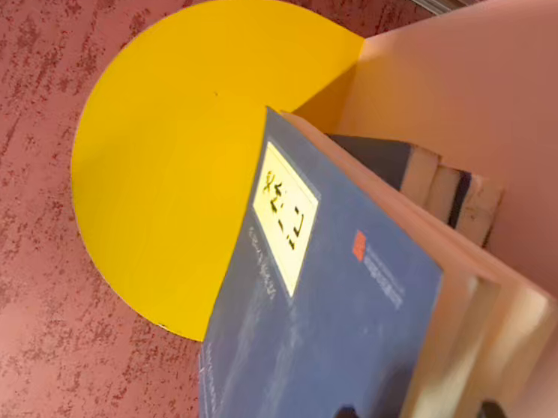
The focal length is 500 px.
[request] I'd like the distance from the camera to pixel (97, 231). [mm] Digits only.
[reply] 315
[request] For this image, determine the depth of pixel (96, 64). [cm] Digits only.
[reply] 59.9
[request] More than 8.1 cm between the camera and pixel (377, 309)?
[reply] yes
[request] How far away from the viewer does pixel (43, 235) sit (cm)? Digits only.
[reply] 61.3
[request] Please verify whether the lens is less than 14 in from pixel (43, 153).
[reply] no
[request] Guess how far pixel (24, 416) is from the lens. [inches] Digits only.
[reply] 25.0
